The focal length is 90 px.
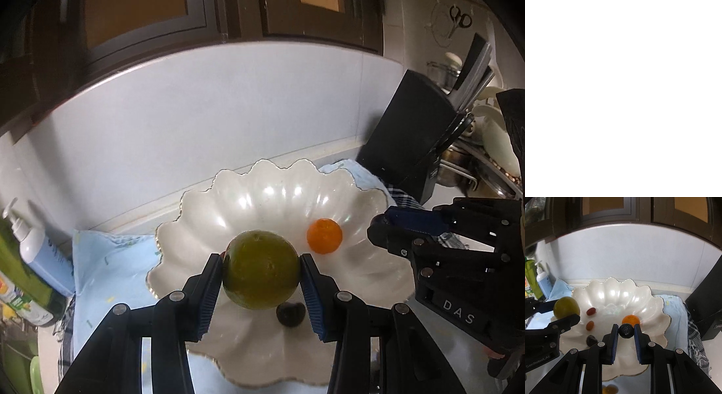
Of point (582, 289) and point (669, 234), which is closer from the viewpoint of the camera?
point (669, 234)

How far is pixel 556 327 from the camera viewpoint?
8.6 cm

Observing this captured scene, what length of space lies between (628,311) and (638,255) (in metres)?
0.168

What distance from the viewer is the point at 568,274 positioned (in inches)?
12.95

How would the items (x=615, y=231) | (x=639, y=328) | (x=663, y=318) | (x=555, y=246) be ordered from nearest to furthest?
(x=639, y=328) → (x=663, y=318) → (x=615, y=231) → (x=555, y=246)

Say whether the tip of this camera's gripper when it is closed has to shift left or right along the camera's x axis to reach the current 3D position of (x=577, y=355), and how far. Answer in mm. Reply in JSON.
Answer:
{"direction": "left", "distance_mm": 43}

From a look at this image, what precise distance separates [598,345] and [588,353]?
0.013 m

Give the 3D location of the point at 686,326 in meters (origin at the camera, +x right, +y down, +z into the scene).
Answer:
(0.178, 0.085, 0.210)

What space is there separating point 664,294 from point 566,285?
0.380 m

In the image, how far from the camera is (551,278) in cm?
34.7

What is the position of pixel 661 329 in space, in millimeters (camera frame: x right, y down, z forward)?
(80, 69, 175)

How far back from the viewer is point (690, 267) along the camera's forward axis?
243 millimetres

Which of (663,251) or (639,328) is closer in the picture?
(639,328)

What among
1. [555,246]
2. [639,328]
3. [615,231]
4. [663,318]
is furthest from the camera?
[555,246]

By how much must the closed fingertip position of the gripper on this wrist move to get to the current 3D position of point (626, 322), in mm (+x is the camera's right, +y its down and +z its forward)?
(2, 17, 82)

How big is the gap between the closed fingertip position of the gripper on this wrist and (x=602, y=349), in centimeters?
6.2

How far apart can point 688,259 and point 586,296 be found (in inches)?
13.58

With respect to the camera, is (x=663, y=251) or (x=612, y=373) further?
(x=663, y=251)

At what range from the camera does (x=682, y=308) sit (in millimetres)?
241

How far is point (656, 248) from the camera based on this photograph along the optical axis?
232 millimetres

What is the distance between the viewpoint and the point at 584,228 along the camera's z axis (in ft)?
0.854

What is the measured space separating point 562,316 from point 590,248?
0.227 meters

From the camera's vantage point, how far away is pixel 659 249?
232 millimetres

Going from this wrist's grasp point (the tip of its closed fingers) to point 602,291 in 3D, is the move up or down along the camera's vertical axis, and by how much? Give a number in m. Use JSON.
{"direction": "up", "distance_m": 0.057}

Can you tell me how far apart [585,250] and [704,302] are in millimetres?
387

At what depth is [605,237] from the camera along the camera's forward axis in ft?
0.758

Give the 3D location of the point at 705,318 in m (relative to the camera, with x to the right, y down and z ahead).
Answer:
(0.215, 0.056, 0.168)
